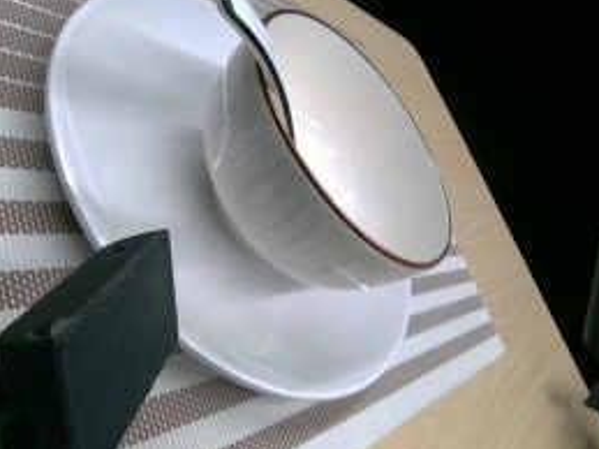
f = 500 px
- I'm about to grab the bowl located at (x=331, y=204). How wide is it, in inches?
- 3.9 inches
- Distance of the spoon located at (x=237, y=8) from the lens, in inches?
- 5.3 inches
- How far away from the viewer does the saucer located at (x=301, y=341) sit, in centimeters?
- 20.8 centimeters
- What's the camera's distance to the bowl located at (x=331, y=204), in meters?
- 0.152 meters
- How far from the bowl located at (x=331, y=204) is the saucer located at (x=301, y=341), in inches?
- 3.1 inches
